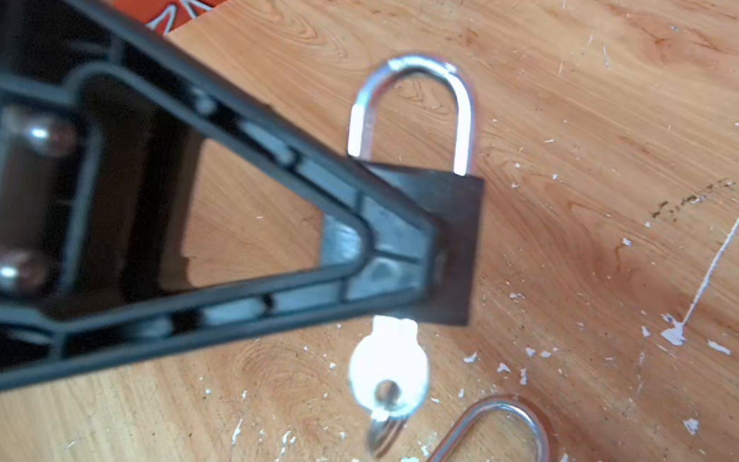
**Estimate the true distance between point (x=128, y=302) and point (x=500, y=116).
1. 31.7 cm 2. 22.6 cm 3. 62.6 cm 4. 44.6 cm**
1

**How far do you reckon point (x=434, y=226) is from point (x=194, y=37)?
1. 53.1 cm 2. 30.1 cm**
1

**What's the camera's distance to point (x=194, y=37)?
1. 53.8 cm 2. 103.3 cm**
1

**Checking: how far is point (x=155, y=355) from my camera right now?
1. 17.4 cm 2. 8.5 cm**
2

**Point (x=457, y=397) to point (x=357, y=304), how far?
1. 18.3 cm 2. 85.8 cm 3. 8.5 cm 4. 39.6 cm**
1

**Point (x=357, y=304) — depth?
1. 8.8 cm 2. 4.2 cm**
1

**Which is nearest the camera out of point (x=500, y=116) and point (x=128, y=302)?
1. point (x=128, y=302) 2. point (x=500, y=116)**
1

